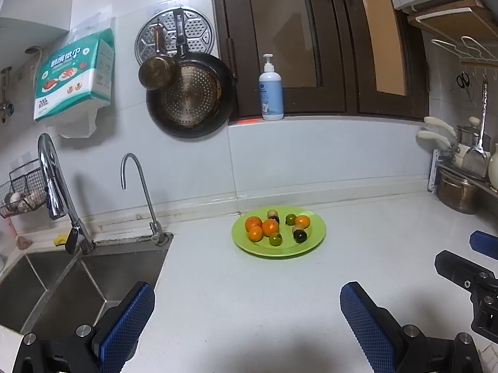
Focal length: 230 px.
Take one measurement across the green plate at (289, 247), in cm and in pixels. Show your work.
True size ≈ 21.4 cm
Edge pixels: (231, 231), (325, 231)
Size in pixels = 325 - 231 = 94 px
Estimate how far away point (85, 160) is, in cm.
53.2
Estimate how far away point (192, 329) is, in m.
0.311
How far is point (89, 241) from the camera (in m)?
0.563
